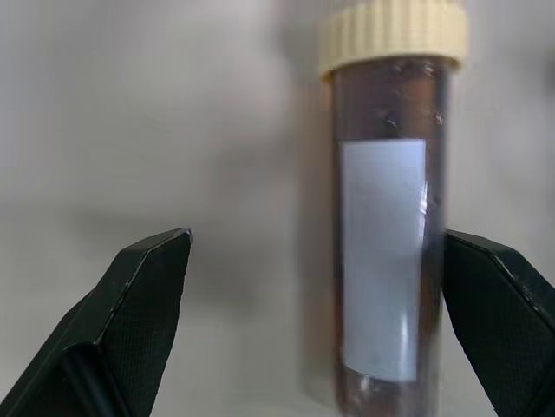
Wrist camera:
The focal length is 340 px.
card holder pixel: Not in the image
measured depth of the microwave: Not in view
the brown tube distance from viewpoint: 7.9 cm
